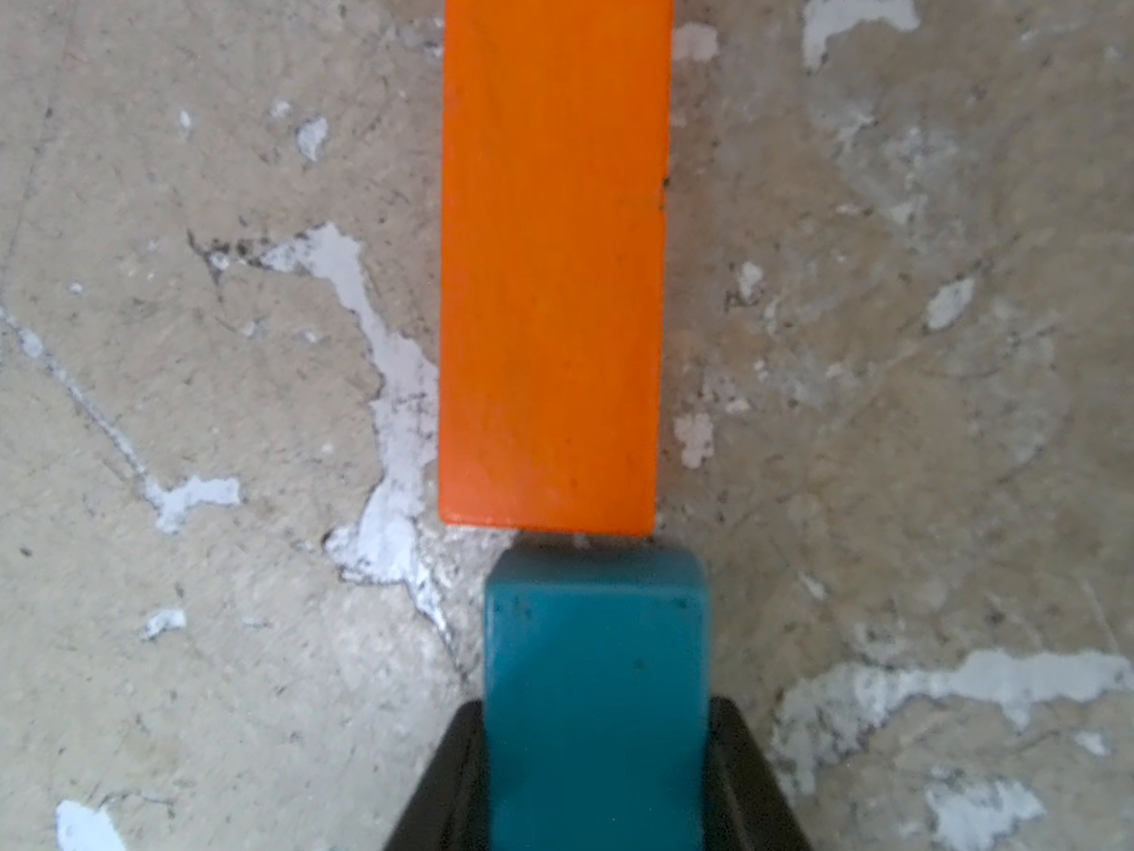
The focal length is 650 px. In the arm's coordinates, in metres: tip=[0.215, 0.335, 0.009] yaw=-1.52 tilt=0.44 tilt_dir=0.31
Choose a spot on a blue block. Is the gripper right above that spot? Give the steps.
Blue block: pixel (596, 620)
Going straight down, the gripper lands at: (591, 739)
Offset right in the image ≈ 0.001 m
Offset up in the image ≈ 0.021 m
Image right, in the arm's axes = (cos(yaw), sin(yaw)) = (cos(-1.52), sin(-1.52)) = (0.051, -0.999)
Image up, in the arm's axes = (-sin(yaw), cos(yaw)) = (0.999, 0.051)
Move = offset right × image right + offset up × image up = 0.001 × (0.051, -0.999) + 0.021 × (0.999, 0.051) = (0.021, 0.000) m
Goal = tip + move = (0.215, 0.335) + (0.021, 0.000) = (0.236, 0.335) m
Length of the move = √(0.021² + 0.000²) = 0.021 m
Lined up (within 0.02 m)? 0.021 ≥ 0.02, so no
